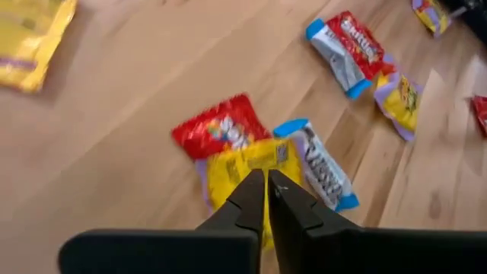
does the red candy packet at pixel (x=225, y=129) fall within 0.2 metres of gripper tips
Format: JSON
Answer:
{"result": true}
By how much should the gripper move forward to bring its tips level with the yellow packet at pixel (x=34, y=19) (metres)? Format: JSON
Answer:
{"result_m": 0.071}
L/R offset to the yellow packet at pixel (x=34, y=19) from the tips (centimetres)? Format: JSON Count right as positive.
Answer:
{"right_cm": -14.1}
